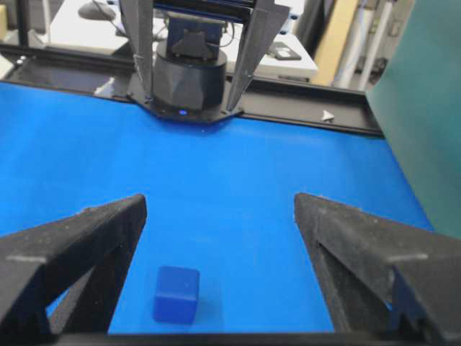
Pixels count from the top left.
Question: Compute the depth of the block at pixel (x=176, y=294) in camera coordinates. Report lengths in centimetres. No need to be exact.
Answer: 41

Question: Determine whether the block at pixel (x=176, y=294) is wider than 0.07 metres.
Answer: No.

